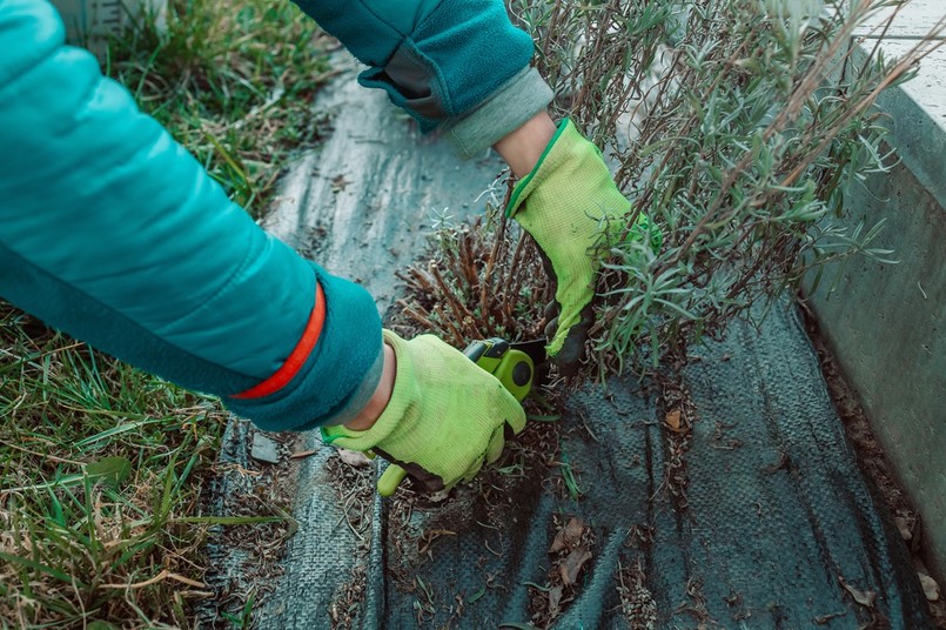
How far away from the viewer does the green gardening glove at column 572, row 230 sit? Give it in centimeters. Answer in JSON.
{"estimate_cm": 93.1}
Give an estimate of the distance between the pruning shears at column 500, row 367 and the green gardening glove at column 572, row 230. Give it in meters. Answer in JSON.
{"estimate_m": 0.143}
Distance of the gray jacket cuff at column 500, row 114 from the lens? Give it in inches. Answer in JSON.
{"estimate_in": 36.2}
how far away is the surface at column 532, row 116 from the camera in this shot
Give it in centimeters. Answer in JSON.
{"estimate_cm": 92.5}
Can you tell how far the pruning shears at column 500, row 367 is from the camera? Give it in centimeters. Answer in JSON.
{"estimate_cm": 102.1}
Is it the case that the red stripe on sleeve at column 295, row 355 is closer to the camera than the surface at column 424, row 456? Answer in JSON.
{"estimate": true}
